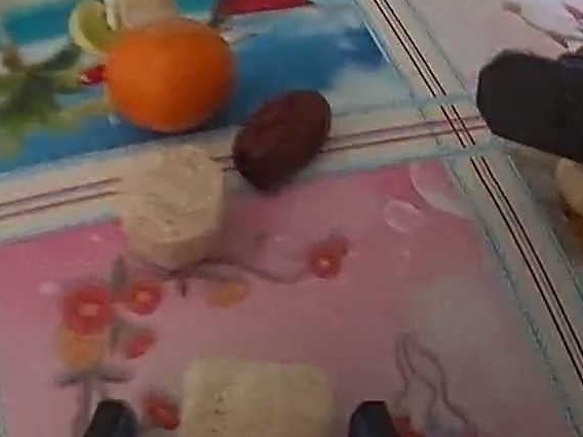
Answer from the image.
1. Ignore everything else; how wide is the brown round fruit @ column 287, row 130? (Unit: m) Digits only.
0.018
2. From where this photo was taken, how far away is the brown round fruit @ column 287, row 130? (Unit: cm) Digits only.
14.7
